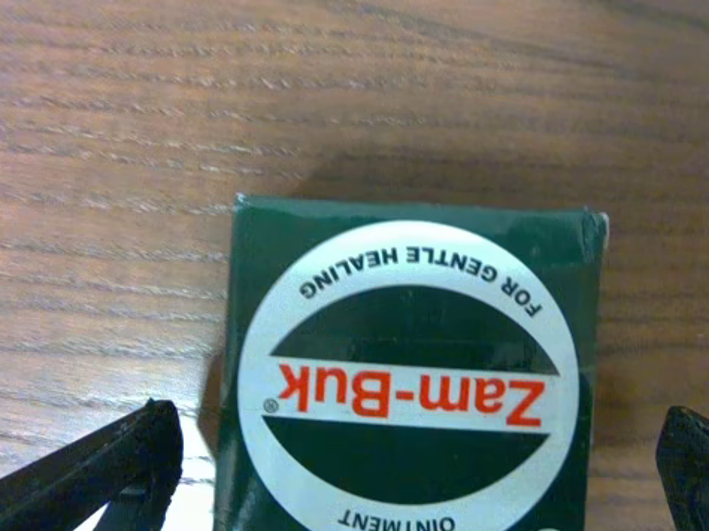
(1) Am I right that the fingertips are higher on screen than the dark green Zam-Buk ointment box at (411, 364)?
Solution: No.
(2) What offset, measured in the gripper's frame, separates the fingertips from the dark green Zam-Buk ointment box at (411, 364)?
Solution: Travel 0.001m to the left, 0.024m up and 0.007m back.
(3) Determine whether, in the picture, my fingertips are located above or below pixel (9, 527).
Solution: The fingertips appear above pixel (9, 527) in the picture.
